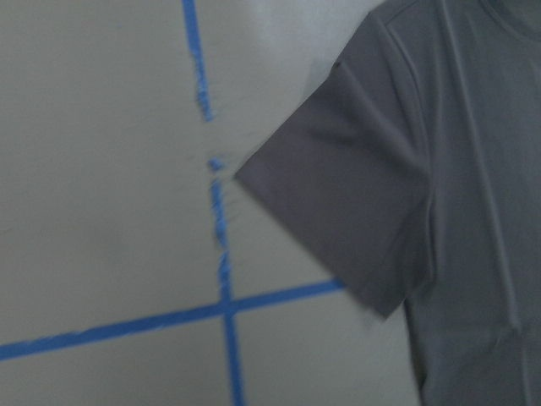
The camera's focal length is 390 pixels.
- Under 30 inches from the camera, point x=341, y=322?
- Yes.
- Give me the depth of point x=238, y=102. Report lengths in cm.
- 34.0 centimetres.
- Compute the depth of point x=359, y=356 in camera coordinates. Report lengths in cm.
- 35.1 centimetres.
